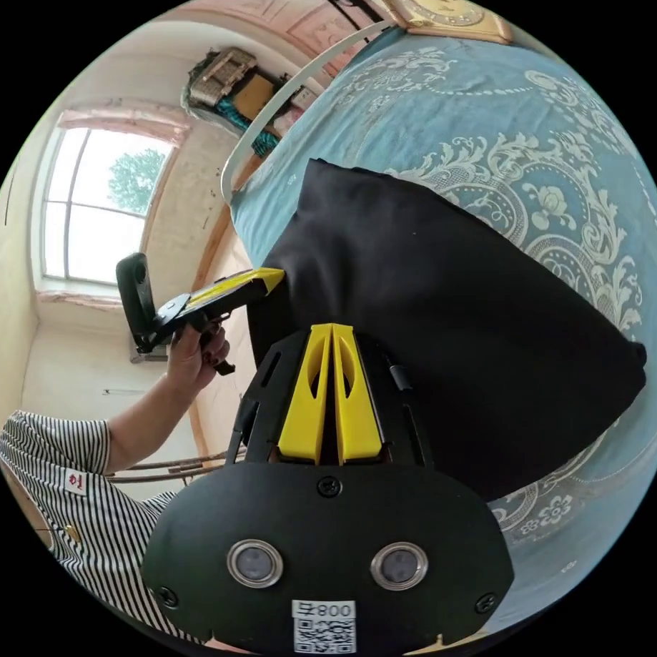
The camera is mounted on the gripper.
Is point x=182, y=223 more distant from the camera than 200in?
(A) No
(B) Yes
(A) No
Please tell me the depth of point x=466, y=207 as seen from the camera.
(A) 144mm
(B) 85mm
(A) 144mm
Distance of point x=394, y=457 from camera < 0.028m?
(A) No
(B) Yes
(A) No
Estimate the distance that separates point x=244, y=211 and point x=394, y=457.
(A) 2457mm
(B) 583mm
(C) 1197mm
(B) 583mm
